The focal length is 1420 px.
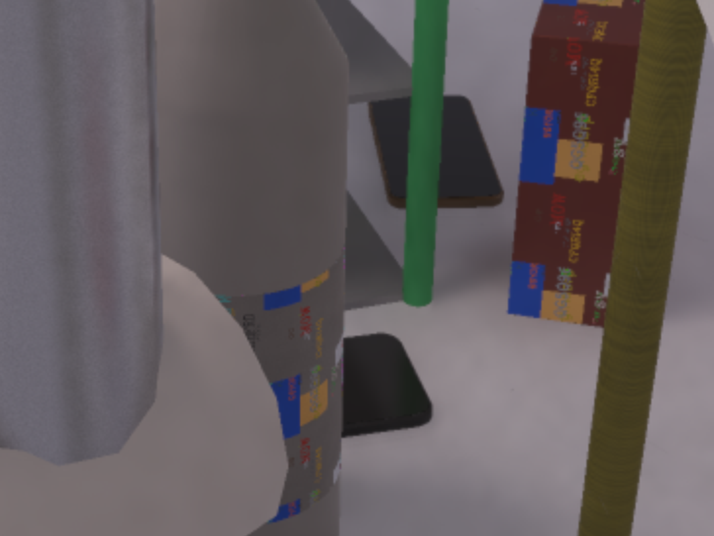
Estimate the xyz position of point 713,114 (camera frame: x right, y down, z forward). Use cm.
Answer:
(25.9, -11.1, 104.5)

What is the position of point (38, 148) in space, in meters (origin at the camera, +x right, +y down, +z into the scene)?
(-0.074, -0.028, 0.328)

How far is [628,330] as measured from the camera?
0.549 meters

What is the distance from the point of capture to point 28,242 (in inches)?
13.43

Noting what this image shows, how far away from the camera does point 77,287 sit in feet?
1.166

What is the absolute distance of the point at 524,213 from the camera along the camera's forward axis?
78.1cm

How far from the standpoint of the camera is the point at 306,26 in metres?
0.515

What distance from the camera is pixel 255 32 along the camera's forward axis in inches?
19.76

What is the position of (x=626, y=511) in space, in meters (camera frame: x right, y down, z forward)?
(0.110, 0.099, 0.597)

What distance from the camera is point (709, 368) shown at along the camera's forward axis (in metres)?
0.778

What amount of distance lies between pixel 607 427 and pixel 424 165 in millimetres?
239

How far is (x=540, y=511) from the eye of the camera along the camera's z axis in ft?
2.223

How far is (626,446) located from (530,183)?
0.226 m

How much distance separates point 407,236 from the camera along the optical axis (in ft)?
2.631

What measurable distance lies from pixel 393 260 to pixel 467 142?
0.527ft
